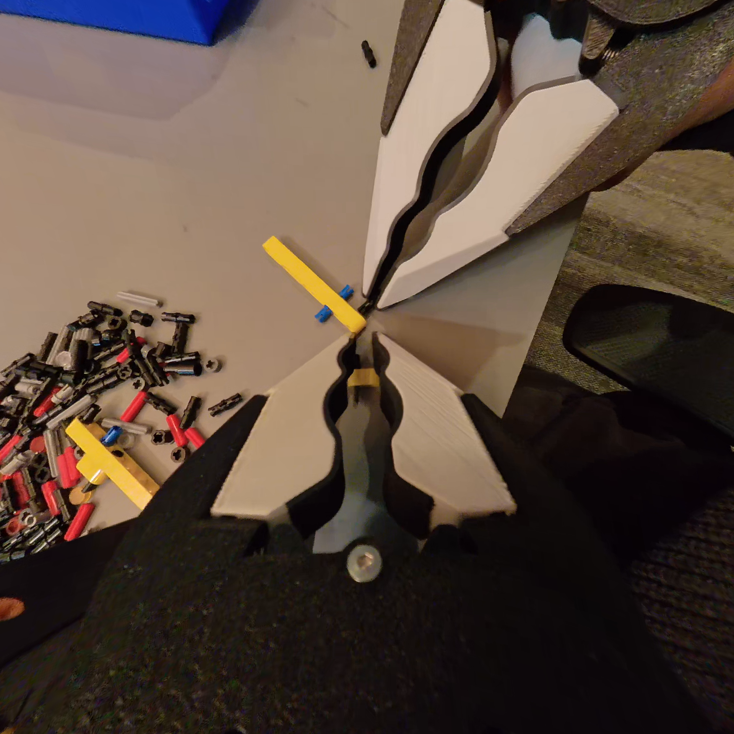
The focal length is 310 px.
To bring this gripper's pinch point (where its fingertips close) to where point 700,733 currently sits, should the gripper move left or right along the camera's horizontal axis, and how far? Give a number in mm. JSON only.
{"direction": "right", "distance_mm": 43}

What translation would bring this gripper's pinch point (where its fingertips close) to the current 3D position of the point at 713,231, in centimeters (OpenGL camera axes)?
(104.4, 39.3, -77.4)

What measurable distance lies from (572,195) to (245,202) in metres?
0.161

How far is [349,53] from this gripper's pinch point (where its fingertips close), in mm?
189

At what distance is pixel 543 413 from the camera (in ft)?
0.864

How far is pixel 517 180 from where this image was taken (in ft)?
0.337

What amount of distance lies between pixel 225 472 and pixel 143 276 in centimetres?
15.3

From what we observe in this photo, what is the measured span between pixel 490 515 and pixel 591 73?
0.417ft

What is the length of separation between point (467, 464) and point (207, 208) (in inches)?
7.60

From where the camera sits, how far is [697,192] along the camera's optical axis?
3.135ft

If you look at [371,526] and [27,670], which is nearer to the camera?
[27,670]

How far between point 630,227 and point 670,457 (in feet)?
3.503

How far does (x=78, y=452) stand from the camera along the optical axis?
148mm

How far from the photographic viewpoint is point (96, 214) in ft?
0.590

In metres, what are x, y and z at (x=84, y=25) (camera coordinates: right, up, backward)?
(-0.194, 0.234, -0.211)

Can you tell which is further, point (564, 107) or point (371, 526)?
point (371, 526)

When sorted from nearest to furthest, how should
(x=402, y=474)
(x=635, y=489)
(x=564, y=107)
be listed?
(x=402, y=474)
(x=564, y=107)
(x=635, y=489)

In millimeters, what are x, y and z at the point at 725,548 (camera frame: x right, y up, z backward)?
(119, -60, -102)

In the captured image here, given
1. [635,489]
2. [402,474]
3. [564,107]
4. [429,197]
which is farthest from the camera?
[635,489]

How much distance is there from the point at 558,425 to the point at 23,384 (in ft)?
1.130

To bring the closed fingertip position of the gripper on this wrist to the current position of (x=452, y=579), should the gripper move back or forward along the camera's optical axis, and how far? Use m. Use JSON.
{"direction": "back", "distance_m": 0.103}

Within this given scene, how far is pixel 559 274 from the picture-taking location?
92.7 centimetres

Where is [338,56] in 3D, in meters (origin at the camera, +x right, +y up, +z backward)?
(-0.018, 0.197, -0.195)

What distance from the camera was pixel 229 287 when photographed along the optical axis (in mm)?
166

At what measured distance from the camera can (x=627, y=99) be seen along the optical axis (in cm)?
8.5

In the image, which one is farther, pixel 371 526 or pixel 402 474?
pixel 371 526

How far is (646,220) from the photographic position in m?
0.945
